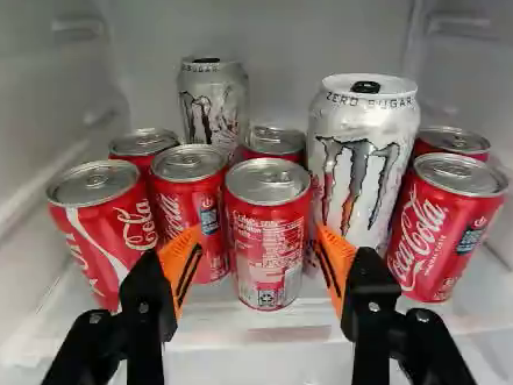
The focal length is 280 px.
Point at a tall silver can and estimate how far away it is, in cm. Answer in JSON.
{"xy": [365, 115], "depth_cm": 16.4}
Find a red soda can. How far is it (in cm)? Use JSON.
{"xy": [266, 197], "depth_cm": 15.1}
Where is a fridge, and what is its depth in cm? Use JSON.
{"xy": [40, 18], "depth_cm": 22.0}
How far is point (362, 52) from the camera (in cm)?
36.2
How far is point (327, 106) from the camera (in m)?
0.17
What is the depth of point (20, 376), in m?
0.19
